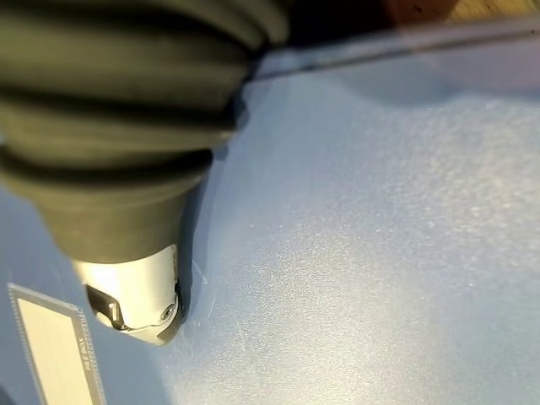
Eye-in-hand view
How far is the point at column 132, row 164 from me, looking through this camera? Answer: 80 mm
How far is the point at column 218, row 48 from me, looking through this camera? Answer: 74 mm
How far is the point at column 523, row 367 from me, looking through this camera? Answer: 93 mm
